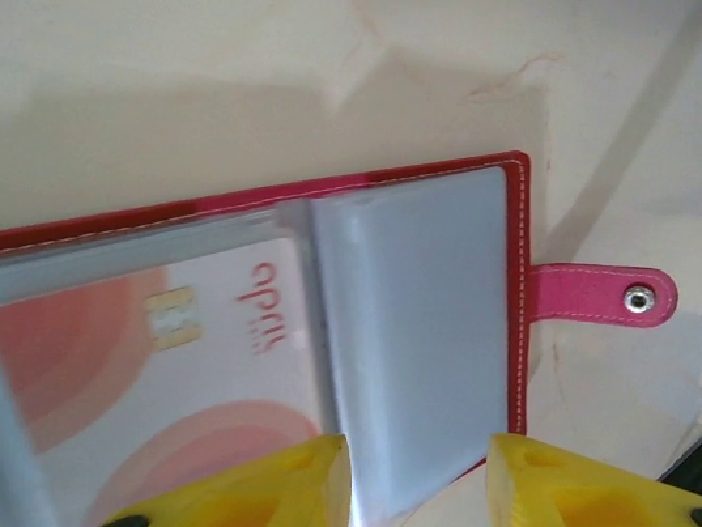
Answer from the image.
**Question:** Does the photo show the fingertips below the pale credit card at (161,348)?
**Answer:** Yes.

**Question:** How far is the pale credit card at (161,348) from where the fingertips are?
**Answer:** I estimate 5.3 centimetres.

